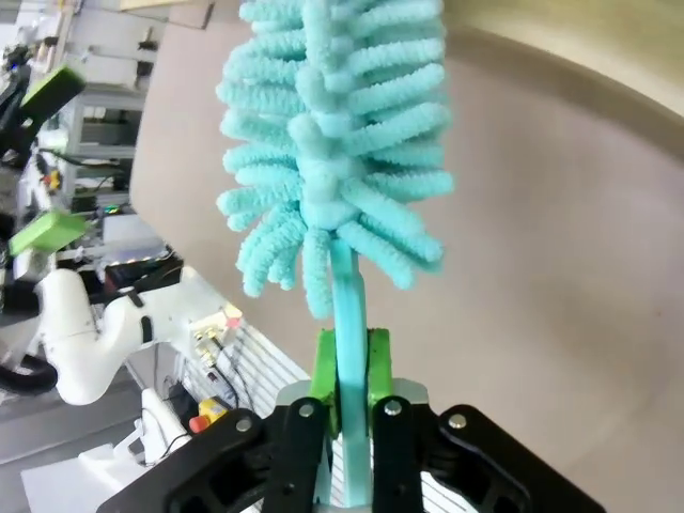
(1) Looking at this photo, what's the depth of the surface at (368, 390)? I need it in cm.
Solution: 11.6 centimetres
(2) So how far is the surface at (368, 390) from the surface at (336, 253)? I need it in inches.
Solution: 1.8 inches
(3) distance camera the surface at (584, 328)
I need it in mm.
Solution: 291 millimetres
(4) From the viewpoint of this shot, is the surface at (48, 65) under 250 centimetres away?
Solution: yes
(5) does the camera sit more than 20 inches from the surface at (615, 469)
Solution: no
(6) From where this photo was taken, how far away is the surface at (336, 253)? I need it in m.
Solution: 0.106 metres
